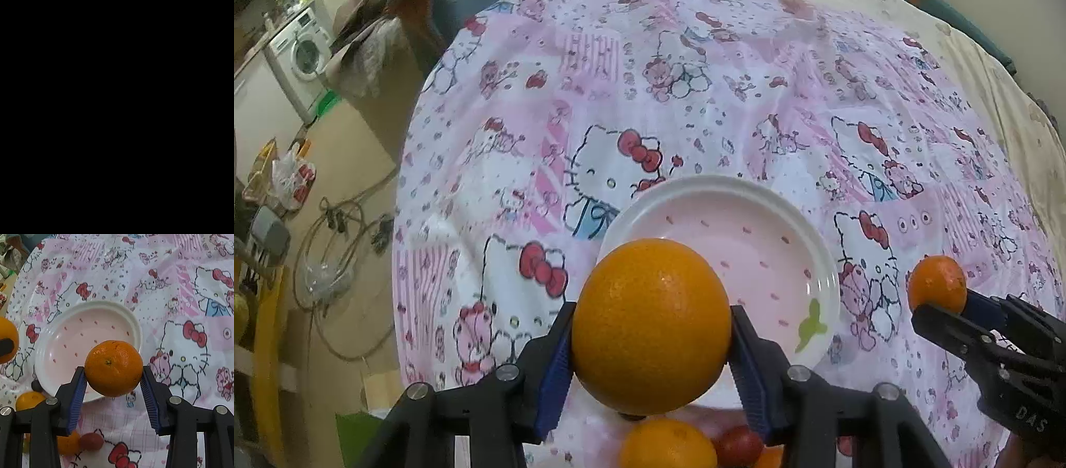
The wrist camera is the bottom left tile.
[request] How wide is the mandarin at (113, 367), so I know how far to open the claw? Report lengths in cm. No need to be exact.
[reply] 4 cm
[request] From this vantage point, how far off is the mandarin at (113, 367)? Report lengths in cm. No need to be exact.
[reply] 10 cm
